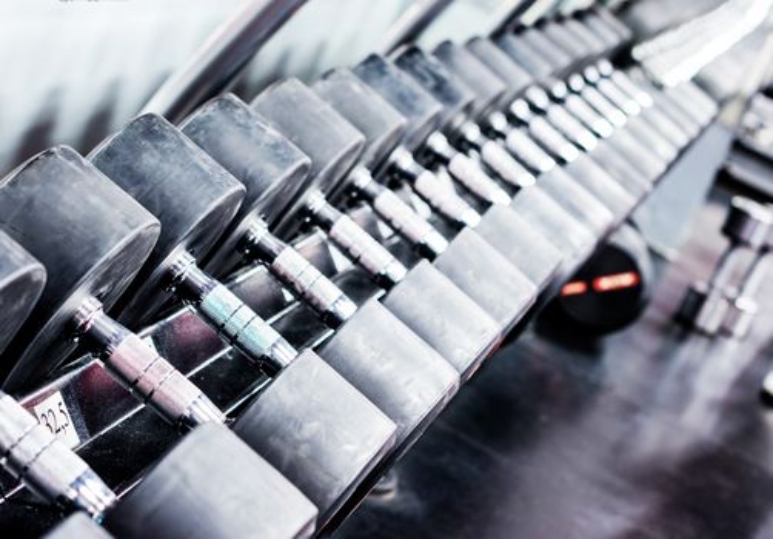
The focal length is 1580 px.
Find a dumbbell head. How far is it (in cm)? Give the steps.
Pixel: (168, 199)
Edge pixels: (159, 116), (165, 302)
Apparent size = √((165 − 159)² + (302 − 116)²) = 186 px
True size ≈ 15.1 cm
Distance from the camera = focal length × true size ÷ apparent size = 1580 × 15.1 ÷ 186 = 128.3 cm
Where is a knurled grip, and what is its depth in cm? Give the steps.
Pixel: (160, 384)
Edge pixels: (113, 348), (220, 422)
Apparent size = √((220 − 113)² + (422 − 348)²) = 130 px
True size ≈ 10.2 cm
Distance from the camera = focal length × true size ÷ apparent size = 1580 × 10.2 ÷ 130 = 124.0 cm
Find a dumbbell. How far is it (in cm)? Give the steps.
Pixel: (347, 351)
Edge pixels: (122, 130), (396, 453)
Apparent size = √((396 − 122)² + (453 − 130)²) = 424 px
True size ≈ 34.8 cm
Distance from the camera = focal length × true size ÷ apparent size = 1580 × 34.8 ÷ 424 = 129.7 cm
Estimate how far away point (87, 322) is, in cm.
122.1
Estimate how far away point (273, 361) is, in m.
1.341
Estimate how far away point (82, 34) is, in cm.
141.6
